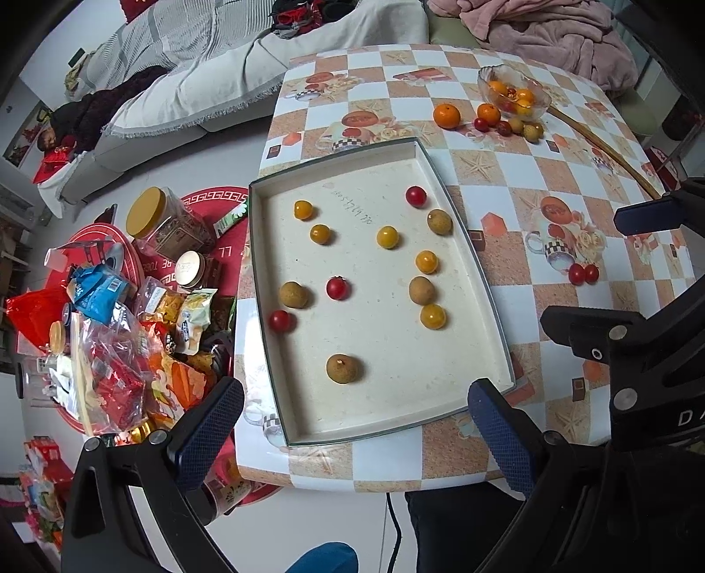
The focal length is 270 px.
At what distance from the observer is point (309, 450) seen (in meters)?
0.238

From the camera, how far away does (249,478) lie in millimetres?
244

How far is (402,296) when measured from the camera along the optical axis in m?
0.264

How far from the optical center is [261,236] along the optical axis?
0.293 m

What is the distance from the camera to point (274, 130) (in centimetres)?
36.0

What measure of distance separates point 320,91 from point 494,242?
387 millimetres

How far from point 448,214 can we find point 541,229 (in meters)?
0.125

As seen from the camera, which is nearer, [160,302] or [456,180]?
[456,180]

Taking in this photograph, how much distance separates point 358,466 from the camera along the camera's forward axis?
0.228 meters

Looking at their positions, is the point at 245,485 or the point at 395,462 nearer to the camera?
the point at 395,462

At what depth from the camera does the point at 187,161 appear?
116.0cm

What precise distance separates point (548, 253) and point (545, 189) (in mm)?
98

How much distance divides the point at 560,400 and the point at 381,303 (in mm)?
224

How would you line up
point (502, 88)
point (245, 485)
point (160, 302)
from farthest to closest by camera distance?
1. point (160, 302)
2. point (245, 485)
3. point (502, 88)

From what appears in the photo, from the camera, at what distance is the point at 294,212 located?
0.286 metres

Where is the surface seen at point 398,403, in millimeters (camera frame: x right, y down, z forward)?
(41, 97, 241)

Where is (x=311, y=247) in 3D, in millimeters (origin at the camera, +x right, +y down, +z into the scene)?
(-47, -59, 290)

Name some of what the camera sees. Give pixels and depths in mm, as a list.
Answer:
- shallow white rectangular tray (459, 230): 255 mm
